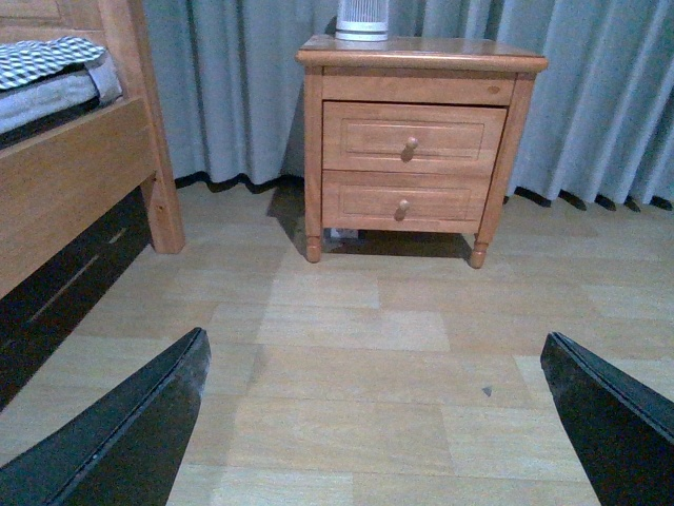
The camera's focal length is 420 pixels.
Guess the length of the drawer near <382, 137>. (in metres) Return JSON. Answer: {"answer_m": 0.363}
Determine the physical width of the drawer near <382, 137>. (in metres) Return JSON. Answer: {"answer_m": 0.135}
